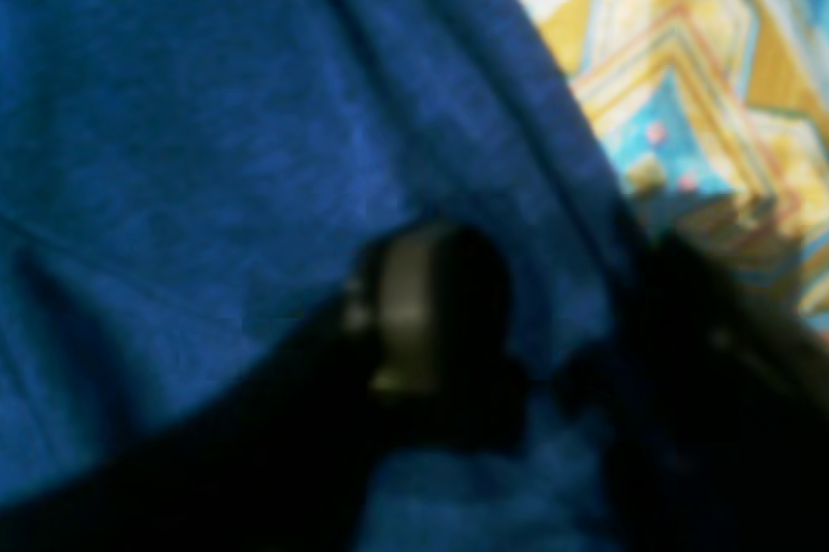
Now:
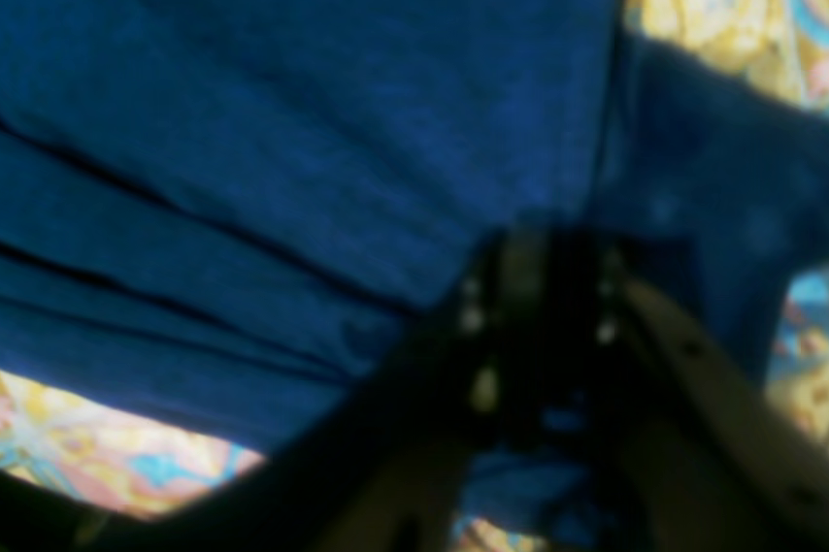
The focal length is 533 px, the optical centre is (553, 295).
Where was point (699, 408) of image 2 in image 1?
on the gripper
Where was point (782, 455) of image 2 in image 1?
on the gripper
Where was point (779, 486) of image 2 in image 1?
on the gripper
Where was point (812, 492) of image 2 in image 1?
on the gripper
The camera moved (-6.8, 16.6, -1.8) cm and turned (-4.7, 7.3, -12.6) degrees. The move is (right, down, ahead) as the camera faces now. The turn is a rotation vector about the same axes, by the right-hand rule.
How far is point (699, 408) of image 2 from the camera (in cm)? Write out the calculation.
In image 1: it moves with the camera, so can't triangulate
Depth: about 7.0 cm
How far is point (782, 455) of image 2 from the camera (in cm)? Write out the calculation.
In image 1: it moves with the camera, so can't triangulate
Depth: about 6.2 cm
